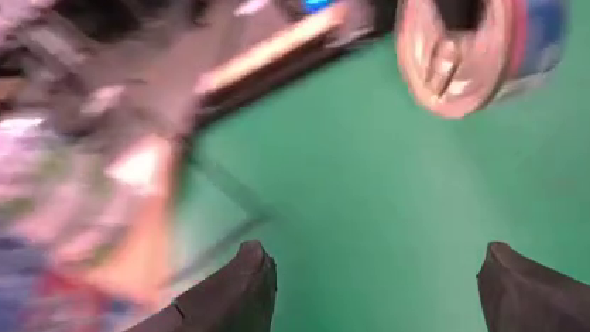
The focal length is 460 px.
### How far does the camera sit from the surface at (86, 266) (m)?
0.26 metres, roughly.

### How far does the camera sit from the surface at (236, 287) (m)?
0.08 metres, roughly.

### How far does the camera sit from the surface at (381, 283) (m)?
0.37 metres, roughly.

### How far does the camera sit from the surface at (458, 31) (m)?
0.23 metres, roughly.

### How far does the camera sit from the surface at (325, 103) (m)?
0.61 metres, roughly.

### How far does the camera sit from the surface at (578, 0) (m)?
0.44 metres, roughly.

